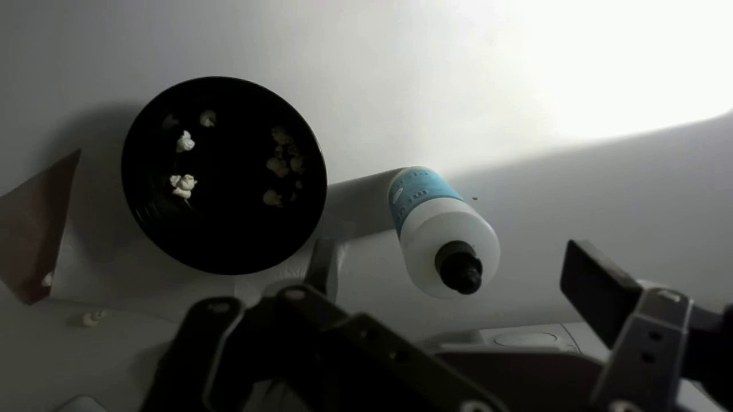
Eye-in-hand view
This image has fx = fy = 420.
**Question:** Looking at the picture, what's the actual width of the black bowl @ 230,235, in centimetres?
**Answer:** 18.0cm

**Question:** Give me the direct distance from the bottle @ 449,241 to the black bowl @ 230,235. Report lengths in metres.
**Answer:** 0.258m

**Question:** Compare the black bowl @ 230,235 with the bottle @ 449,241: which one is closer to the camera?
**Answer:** The bottle

